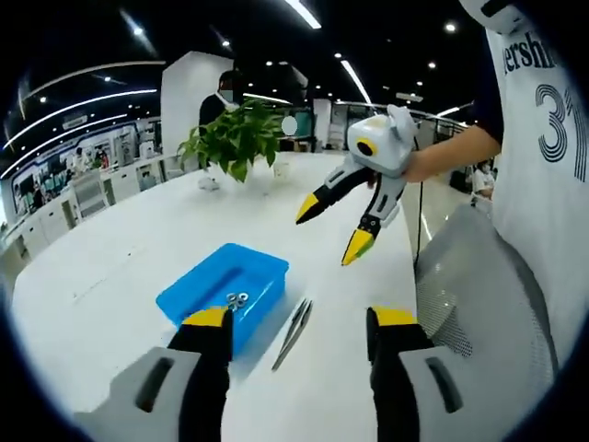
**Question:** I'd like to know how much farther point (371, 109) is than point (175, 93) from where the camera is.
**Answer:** 2.72 m

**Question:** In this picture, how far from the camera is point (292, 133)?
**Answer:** 1.75 m

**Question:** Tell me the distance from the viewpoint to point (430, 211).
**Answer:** 2.63 m

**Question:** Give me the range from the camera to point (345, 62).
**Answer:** 3.07 m

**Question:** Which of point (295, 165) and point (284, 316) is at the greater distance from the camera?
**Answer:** Point (295, 165)

